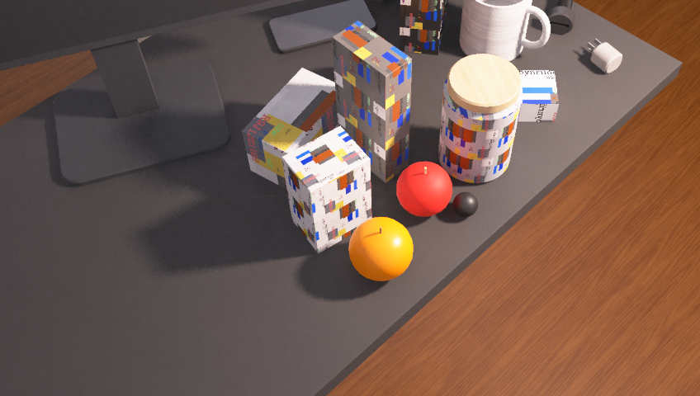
Along the viewing direction, how far away is the box at <290, 123> (centimetres)? A rough figure will do. Answer in a sentence.
The photo places the box at <290, 123> at a depth of 94 centimeters.
Which is at a greater distance from the camera, the phone at <318, 25> or the point at <295, 131>? Answer in a sentence.
Comparing the point at <295, 131> and the phone at <318, 25>, the more distant object is the phone at <318, 25>.
What depth would a depth sensor at the camera report for the point at <581, 173> (centimetres)? A rough figure will do. Answer in a sentence.
The distance between the lens and the point at <581, 173> is 212 centimeters.
For the point at <56, 308> and the point at <584, 228>, whose distance to the camera is larger? Answer in a sentence.
Comparing the point at <584, 228> and the point at <56, 308>, the more distant object is the point at <584, 228>.
How far is the point at <295, 131> to the phone at <318, 25> (centimetres)? A rough figure will do. Answer in a sentence.
Between the point at <295, 131> and the phone at <318, 25>, the distance is 27 centimeters.
Depth estimate for the point at <78, 175>, please. Report lengths in centimetres. A rough figure will do. Answer in a sentence.
As far as I can tell, the point at <78, 175> is 100 centimeters from the camera.
Where along the depth axis is the point at <351, 260>, counting from the camera (centimetres)? A rough figure will do. Answer in a sentence.
The point at <351, 260> lies at roughly 88 centimeters from the camera.
